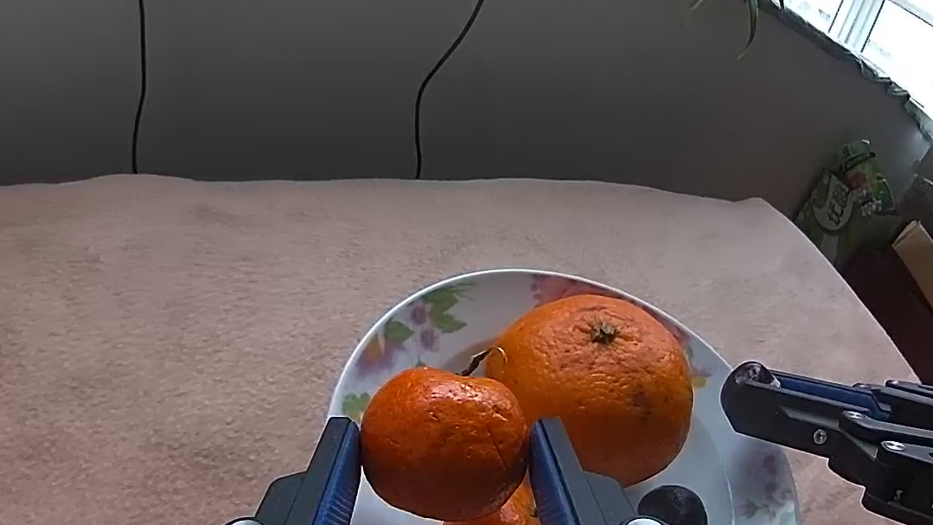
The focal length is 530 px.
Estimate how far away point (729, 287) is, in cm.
31.9
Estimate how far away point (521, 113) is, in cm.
45.9
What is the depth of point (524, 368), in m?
0.163
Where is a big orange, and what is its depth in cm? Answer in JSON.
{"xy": [592, 361], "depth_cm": 15.6}
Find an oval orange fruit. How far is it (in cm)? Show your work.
Position in the image: (444, 439)
Edges: (361, 429), (525, 461)
Size in pixels = √((525 - 361)² + (461 - 429)²) = 167 px
Actual size ≈ 3.6 cm
Depth = focal length × actual size / size in pixels = 530 × 3.6 / 167 = 11.4 cm
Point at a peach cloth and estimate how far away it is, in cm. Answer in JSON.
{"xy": [111, 358], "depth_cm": 17.7}
